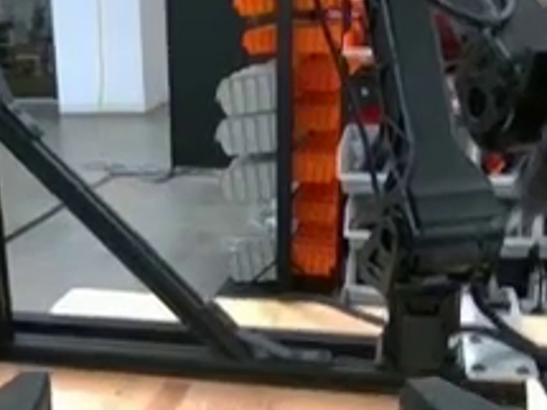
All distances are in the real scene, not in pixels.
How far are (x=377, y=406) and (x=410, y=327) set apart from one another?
63mm

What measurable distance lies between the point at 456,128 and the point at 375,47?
8.4 cm

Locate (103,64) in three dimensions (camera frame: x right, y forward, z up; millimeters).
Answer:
(-1116, 5311, 906)

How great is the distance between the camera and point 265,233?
9.404 ft

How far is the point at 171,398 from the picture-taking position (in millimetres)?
627

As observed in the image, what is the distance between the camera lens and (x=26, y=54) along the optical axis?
17.291ft

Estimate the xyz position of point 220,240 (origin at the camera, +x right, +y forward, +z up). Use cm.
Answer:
(-24.0, 355.7, -15.6)

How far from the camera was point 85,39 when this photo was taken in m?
5.270

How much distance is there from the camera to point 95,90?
17.514 feet

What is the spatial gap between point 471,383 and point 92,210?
1.025ft

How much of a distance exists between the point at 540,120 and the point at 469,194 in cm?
13.0

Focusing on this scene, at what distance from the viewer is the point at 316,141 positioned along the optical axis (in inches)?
106.60

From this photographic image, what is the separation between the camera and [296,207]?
9.102ft

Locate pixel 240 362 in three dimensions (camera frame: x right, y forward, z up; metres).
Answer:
(-0.028, 0.650, -0.125)

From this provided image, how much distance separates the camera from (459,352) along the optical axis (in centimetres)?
64.8

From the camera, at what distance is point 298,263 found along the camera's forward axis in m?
2.814
